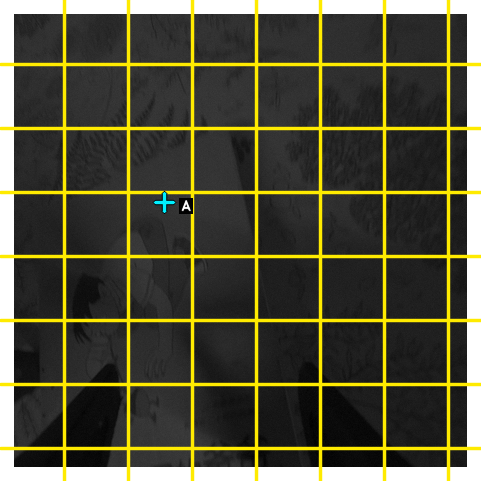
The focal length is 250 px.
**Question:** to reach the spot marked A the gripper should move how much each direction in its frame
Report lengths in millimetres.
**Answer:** 22mm left; 42mm up; 66mm forward

